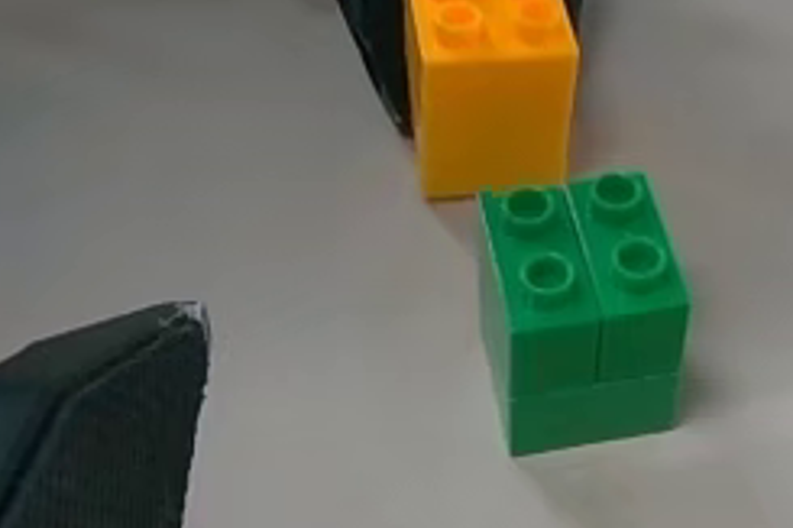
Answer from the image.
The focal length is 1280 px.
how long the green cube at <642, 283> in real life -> Roughly 3.7 centimeters.
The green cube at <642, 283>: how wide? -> Roughly 1.4 centimeters.
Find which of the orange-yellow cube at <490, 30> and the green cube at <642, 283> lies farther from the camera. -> The orange-yellow cube.
